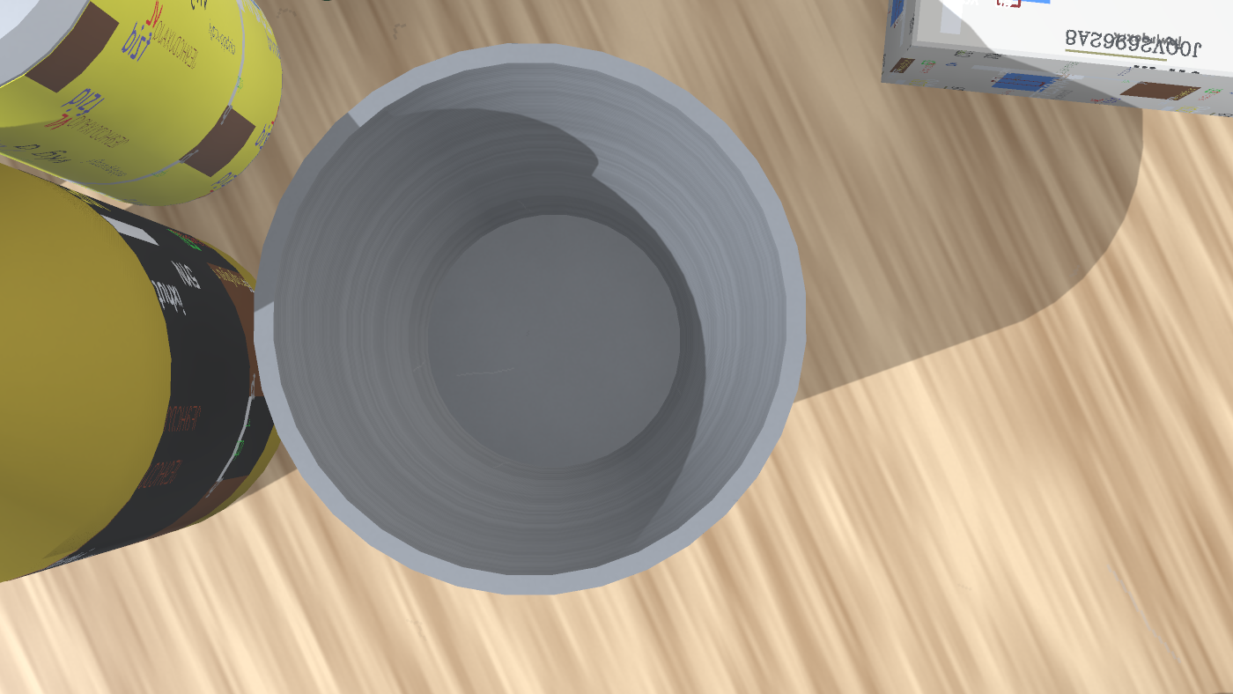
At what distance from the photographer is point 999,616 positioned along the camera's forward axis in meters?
0.368

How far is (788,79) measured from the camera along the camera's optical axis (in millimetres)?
372

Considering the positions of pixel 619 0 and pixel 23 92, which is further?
pixel 619 0

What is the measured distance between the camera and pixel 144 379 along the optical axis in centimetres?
25.4

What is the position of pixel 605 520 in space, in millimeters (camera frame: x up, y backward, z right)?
(-29, -298, -2)

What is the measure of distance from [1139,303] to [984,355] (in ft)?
0.114

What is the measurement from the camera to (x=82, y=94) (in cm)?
26.4

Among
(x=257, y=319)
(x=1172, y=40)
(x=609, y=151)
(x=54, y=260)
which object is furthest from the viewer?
(x=1172, y=40)

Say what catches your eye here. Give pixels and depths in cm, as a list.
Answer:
- cup (529, 319): 36.6 cm

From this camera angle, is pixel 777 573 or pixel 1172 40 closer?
pixel 1172 40

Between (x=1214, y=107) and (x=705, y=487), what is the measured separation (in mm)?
157

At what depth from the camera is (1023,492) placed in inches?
14.54

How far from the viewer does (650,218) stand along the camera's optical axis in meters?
0.339

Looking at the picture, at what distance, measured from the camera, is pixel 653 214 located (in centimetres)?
33.4

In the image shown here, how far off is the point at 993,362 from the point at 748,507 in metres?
0.060

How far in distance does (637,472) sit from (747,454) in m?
0.065

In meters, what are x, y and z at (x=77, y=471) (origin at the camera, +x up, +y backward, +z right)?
(-0.017, -0.245, -0.076)

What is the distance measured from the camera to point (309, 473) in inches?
10.44
